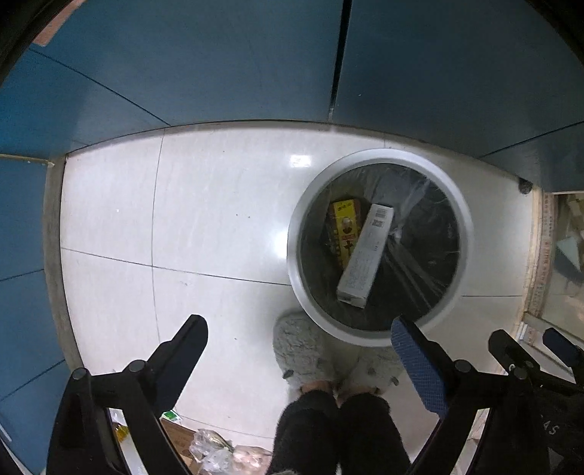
Not the pixel distance, the real one: how far is the lined trash bin at (x=377, y=155) from the yellow seasoning box at (x=344, y=229) (mm)? Answer in a sentence. -> The distance is about 197 millimeters.
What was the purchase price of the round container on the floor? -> The photo cannot show this.
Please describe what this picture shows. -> The picture shows a downward view of a round white bin with a dark liner holding a yellow box and a pale elongated box, standing on a white tiled floor near blue panels and a person's feet, with dark gripper fingers at the lower edge.
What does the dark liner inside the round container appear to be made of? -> Thin plastic
Which is closer to where the photo was taken from, pixel (x=417, y=66) or the yellow seasoning box at (x=344, y=229)? Answer in a sentence. -> Pixel (x=417, y=66) is closer to the camera.
Give the depth of the lined trash bin at (x=377, y=155) relative to the camera. Report lengths in mm. Answer in a sentence. -> The camera is 295 millimeters from the lined trash bin at (x=377, y=155).
Quick one: pixel (x=185, y=414) nearer the lens than pixel (x=300, y=242)? -> no
